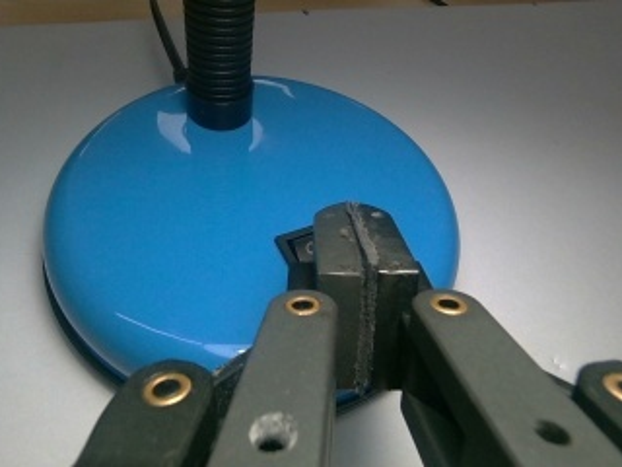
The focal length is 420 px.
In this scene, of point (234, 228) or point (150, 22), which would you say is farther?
point (150, 22)

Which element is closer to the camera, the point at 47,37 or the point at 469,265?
the point at 469,265

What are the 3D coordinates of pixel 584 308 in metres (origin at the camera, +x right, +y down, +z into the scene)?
(0.101, 0.028, 0.157)

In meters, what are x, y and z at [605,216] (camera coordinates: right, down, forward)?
(0.133, -0.007, 0.191)

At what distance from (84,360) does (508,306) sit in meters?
0.14

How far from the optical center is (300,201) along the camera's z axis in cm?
13.5

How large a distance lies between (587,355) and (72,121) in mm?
222

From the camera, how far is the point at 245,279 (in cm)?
11.6

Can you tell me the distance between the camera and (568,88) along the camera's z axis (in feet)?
0.85

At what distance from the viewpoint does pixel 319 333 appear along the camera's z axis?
64 millimetres

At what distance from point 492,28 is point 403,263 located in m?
0.29

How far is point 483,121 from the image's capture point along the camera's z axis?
226 mm

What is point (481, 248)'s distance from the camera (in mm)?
169

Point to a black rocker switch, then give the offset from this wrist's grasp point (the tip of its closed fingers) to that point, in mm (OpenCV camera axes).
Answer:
(296,242), offset (-13, 1, 12)

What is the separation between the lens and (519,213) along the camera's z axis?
0.18m

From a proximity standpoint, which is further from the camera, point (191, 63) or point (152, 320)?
point (191, 63)

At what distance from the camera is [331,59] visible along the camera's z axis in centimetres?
24.4

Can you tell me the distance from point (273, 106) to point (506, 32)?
22.6 centimetres
